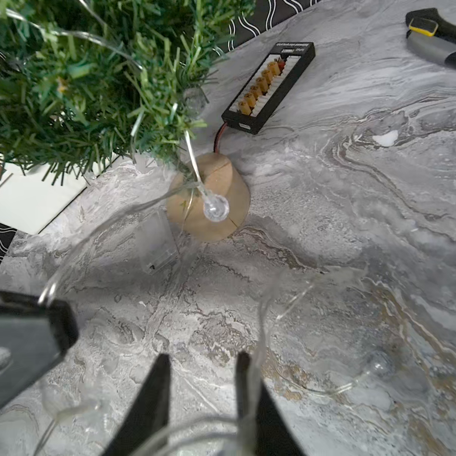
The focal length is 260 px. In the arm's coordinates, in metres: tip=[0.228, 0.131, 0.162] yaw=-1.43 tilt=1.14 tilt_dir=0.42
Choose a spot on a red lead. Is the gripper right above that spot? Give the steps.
Red lead: pixel (219, 138)
Spot straight below the gripper: (306, 393)
Error right in the picture ≈ -0.069 m
Error up in the picture ≈ 0.322 m
Picture right, in the arm's axes = (cos(yaw), sin(yaw)) = (cos(-1.43), sin(-1.43)) = (0.140, -0.990)
Picture up, in the arm's axes = (-sin(yaw), cos(yaw)) = (0.990, 0.140)
Move = error right × picture right + error up × picture up = -0.069 × (0.140, -0.990) + 0.322 × (0.990, 0.140) = (0.309, 0.113) m
Goal = tip + move = (0.228, 0.131) + (0.309, 0.113) = (0.537, 0.244) m
Distance to move = √(0.309² + 0.113²) = 0.329 m
Lined up (within 0.02 m)? 0.329 ≥ 0.02, so no
